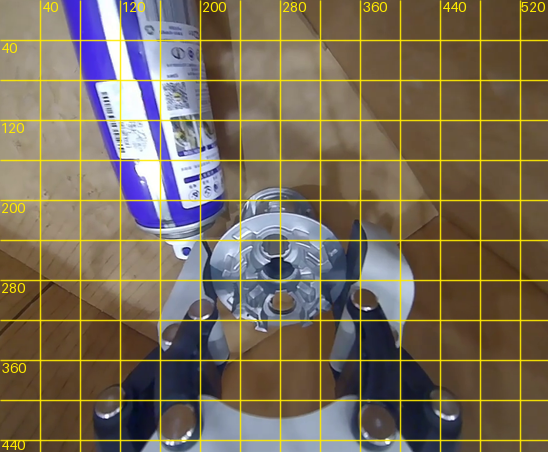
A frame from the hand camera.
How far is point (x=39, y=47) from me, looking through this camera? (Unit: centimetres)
12.1 centimetres
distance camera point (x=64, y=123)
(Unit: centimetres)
13.8 centimetres
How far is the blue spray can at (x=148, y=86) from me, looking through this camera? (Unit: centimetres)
9.4 centimetres
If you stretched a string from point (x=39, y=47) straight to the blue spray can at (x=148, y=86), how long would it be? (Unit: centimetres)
7.8 centimetres
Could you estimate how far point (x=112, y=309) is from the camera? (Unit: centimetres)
19.9 centimetres
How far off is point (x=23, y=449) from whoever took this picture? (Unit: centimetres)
12.5 centimetres
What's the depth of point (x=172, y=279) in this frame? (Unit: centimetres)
18.7 centimetres
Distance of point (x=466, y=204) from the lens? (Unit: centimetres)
10.8 centimetres
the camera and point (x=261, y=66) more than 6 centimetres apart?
Yes
